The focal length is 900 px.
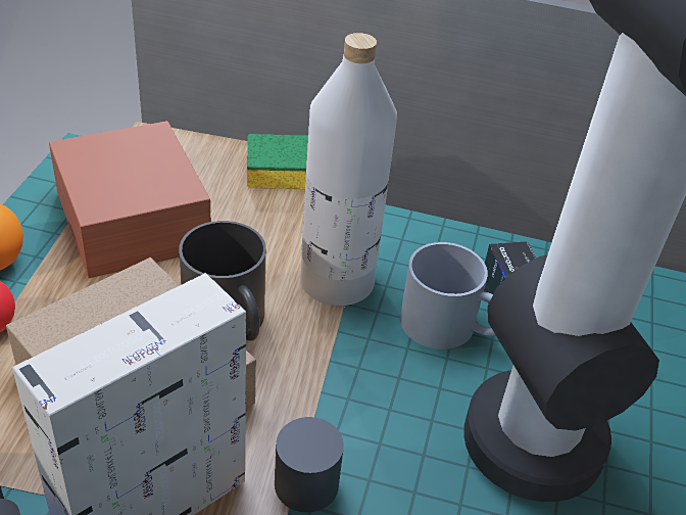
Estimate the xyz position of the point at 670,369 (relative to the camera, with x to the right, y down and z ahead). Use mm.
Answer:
(363, 124, 994)

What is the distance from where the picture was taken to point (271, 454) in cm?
87.0

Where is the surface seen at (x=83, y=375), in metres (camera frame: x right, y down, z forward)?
(-0.182, 0.083, 0.635)

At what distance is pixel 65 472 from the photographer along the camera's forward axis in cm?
65.4

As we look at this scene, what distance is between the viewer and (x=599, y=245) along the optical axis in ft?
2.237

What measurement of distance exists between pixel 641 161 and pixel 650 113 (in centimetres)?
3.8

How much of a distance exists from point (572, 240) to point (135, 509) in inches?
16.37

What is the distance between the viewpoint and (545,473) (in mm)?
836

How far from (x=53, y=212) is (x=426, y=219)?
1.524ft

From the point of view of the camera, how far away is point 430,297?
945 mm

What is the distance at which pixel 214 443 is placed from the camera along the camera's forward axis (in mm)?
771

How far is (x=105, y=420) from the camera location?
65.2 centimetres

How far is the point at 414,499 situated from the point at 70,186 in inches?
20.39

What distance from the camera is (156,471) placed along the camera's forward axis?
734 mm

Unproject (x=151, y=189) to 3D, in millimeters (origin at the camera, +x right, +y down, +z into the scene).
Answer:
(-219, -78, 1033)

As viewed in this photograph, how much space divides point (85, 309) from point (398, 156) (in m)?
0.653

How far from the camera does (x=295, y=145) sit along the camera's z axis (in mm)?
1191

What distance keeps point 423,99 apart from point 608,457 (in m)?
0.635
